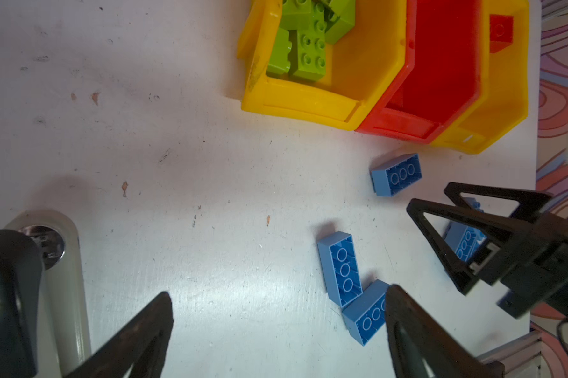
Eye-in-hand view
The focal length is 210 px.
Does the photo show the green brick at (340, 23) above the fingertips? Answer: Yep.
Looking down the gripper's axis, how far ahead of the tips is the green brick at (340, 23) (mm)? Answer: Close to 187 mm.
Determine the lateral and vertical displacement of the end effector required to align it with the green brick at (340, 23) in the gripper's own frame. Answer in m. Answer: Aligning the claw with the green brick at (340, 23) in the gripper's frame takes 0.074 m to the right and 0.124 m up.
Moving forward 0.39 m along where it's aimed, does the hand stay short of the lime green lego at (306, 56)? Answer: nope
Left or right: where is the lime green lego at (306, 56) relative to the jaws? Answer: Right!
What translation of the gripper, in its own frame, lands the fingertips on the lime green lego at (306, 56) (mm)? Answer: Move the gripper 40 mm to the right, 97 mm up and 169 mm forward.
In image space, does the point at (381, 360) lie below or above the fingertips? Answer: In the photo, the point at (381, 360) is below the fingertips.
